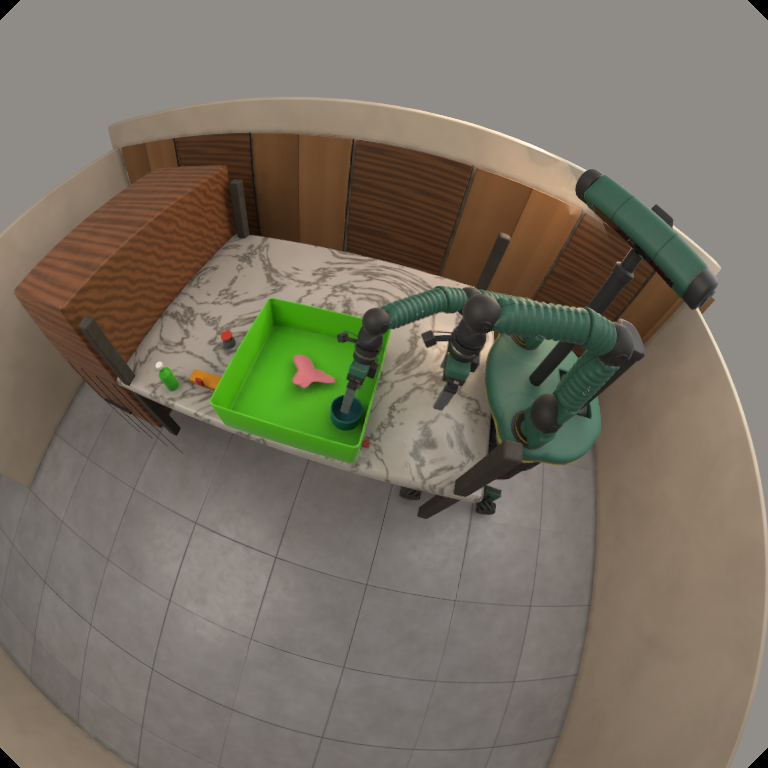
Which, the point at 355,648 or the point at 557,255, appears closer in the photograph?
the point at 355,648

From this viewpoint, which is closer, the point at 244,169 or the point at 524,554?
the point at 244,169

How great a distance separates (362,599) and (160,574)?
114.5cm

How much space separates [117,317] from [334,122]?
1.31 meters

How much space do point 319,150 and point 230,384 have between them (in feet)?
4.18

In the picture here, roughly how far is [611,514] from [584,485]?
317 millimetres

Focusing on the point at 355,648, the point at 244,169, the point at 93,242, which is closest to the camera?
the point at 93,242

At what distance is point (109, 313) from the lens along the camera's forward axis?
31.55 inches

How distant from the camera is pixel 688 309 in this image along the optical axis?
1.30 m

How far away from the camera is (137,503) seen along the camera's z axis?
1.42 m

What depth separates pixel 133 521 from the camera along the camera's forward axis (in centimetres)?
135.6

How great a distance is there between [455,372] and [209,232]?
1328 millimetres

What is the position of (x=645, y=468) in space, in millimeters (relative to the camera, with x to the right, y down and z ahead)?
(1618, 523, 1458)

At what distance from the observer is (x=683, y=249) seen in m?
0.39

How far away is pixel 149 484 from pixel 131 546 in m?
0.41

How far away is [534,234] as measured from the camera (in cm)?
142.8

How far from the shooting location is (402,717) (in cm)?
102.2

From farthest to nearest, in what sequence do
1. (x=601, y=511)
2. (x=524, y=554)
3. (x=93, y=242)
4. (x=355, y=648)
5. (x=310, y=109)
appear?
1. (x=601, y=511)
2. (x=524, y=554)
3. (x=355, y=648)
4. (x=310, y=109)
5. (x=93, y=242)

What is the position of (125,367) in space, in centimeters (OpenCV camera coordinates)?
(-92.0, -5.9, 87.3)

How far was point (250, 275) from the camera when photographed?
1278 mm

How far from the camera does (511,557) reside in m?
1.60

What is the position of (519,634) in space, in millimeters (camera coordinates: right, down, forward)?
(788, 1458, 1333)

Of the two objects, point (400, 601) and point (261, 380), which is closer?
point (261, 380)
